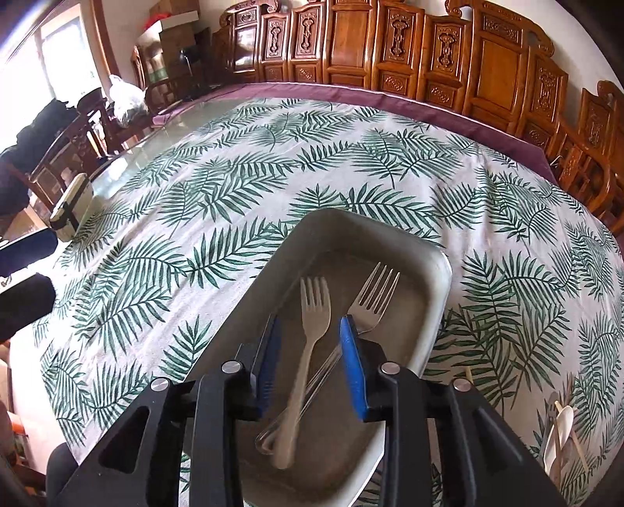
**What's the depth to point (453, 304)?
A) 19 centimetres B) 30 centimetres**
A)

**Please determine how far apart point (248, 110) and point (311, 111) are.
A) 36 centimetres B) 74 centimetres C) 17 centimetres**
C)

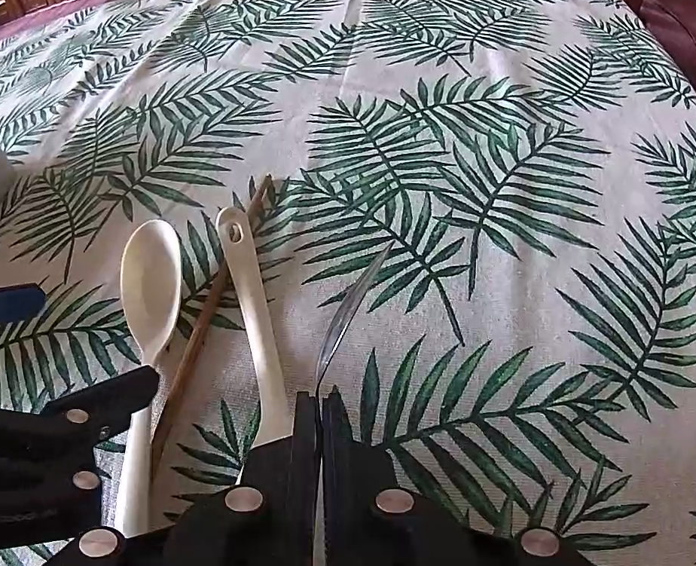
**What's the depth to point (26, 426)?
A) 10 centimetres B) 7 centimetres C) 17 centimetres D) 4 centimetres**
A)

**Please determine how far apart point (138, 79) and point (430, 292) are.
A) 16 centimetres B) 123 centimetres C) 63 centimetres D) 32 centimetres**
D)

